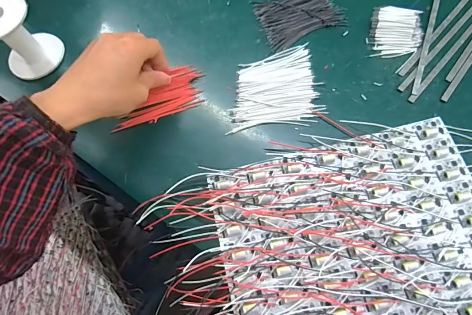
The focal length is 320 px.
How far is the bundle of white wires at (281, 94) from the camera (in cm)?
34.8
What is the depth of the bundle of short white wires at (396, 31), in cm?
36.4
